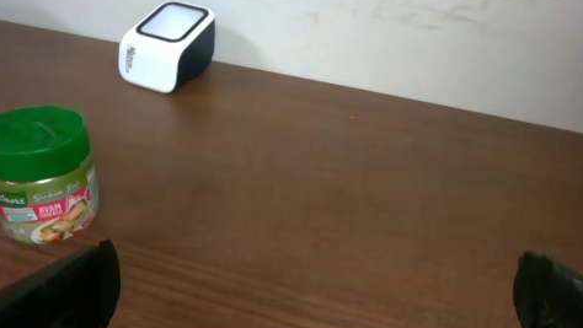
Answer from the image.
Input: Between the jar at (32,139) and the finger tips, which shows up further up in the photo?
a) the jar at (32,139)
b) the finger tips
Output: a
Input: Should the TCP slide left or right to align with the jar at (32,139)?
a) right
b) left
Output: b
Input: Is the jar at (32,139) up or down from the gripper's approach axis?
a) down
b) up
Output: a
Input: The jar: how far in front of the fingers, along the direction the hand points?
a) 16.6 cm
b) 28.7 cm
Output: a
